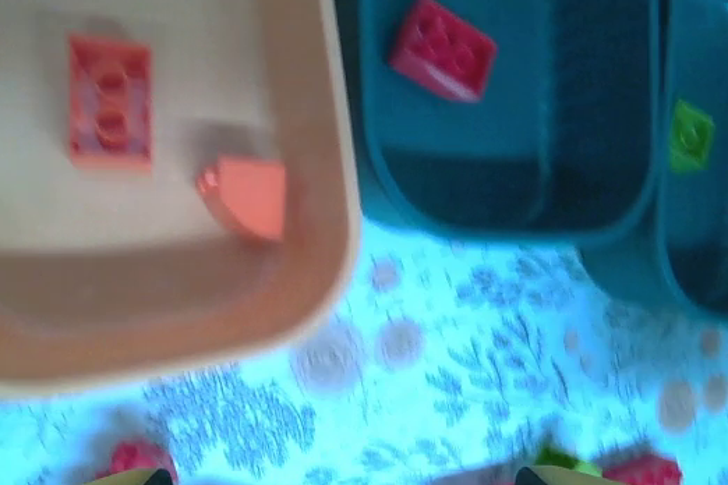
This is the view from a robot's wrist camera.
The studded orange brick located at (x=109, y=98) has a width of 0.031 m.
The real-world length of the studded orange brick located at (x=109, y=98) comes to approximately 0.050 m.
Seen from the camera, the studded orange brick located at (x=109, y=98) lies at a depth of 0.217 m.
